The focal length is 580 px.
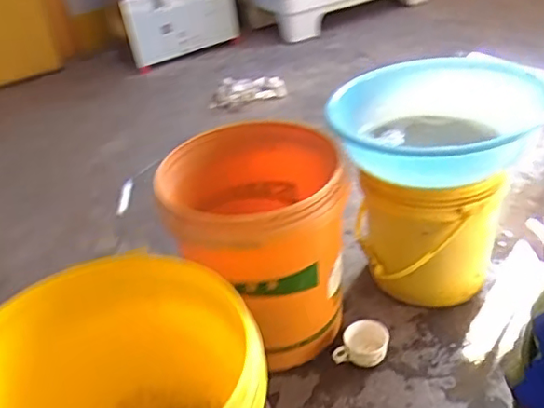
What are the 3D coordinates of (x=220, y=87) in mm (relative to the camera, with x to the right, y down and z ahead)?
(-171, -387, 1912)

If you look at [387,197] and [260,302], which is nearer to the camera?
[260,302]

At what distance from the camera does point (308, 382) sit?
0.954m

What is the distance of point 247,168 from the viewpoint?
3.410 ft

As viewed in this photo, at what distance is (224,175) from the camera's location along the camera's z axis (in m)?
1.028

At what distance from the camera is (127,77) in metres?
2.067

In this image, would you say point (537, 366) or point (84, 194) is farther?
point (84, 194)

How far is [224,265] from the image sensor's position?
2.726ft

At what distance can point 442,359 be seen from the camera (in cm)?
96.3

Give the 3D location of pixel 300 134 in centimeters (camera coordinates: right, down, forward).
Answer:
(5.1, -12.5, 104.5)

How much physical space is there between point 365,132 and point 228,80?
947 mm

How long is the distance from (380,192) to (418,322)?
243 mm

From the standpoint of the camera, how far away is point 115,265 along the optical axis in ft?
2.193

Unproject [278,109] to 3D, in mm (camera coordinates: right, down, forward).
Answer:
(23, -307, 1877)

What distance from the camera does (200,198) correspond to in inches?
40.18

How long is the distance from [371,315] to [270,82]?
3.459 ft

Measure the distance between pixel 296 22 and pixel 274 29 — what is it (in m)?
0.263

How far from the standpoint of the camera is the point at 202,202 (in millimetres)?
1028

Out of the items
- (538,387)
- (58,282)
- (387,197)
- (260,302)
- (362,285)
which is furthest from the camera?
(362,285)

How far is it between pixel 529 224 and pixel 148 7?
1606 mm

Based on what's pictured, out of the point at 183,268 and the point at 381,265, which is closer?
the point at 183,268

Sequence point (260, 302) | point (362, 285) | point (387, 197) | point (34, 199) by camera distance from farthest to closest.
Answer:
point (34, 199) > point (362, 285) > point (387, 197) > point (260, 302)

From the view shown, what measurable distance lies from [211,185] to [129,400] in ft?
1.284
